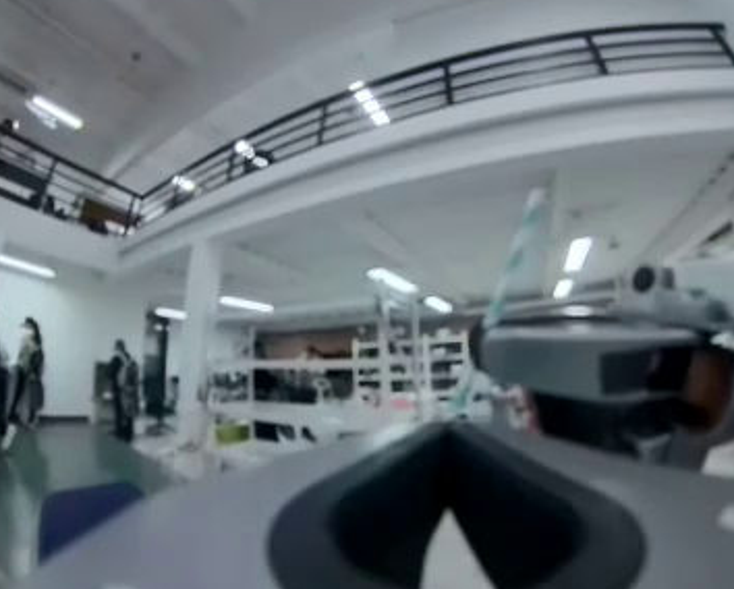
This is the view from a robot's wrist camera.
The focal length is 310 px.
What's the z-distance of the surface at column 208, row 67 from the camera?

around 442.9 centimetres

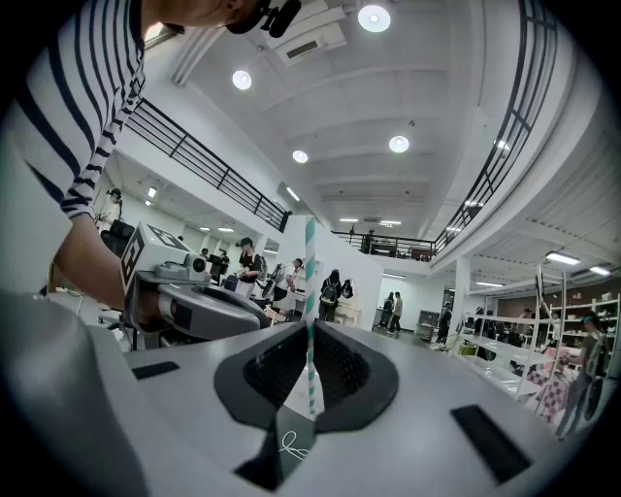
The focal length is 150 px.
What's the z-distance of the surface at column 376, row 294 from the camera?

around 394.1 centimetres

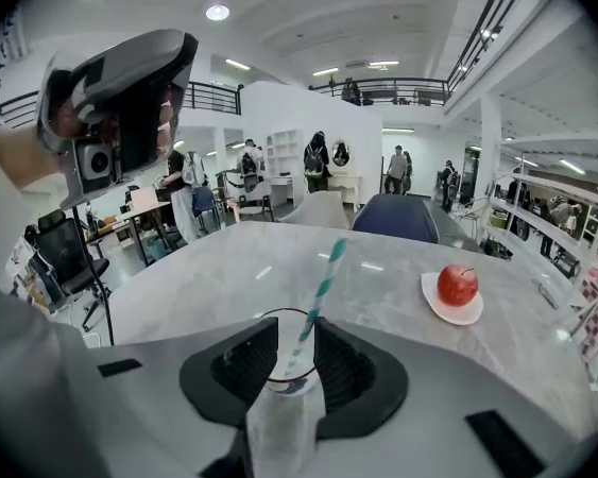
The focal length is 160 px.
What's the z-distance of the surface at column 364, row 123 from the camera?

around 290.6 centimetres

